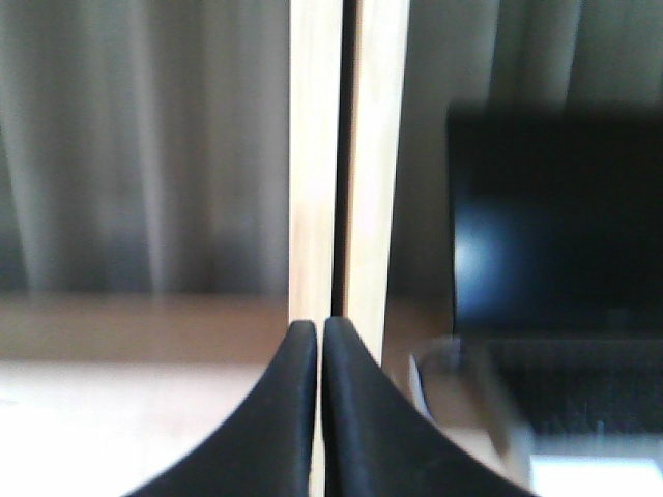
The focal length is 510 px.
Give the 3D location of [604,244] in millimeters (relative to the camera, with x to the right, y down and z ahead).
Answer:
(278, 20, 504)

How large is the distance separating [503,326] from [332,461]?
44.1cm

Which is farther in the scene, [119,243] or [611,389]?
[119,243]

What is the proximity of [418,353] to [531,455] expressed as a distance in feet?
0.480

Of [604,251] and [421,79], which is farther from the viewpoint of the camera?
[421,79]

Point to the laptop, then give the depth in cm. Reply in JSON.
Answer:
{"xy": [550, 239], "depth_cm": 50.3}

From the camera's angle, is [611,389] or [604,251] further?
[604,251]

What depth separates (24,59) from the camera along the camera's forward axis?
1.845 ft

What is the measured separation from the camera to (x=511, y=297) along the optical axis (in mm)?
498

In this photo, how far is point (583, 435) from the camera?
367 millimetres

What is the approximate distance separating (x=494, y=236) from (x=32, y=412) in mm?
425

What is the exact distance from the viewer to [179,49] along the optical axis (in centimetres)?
56.8

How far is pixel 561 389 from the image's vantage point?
0.418m

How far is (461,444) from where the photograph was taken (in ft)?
1.231

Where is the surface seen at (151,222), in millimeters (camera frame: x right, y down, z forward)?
(-202, -2, 626)

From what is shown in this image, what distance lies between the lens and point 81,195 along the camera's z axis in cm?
61.4

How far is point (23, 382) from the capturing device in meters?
0.430

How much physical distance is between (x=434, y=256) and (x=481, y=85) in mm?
199
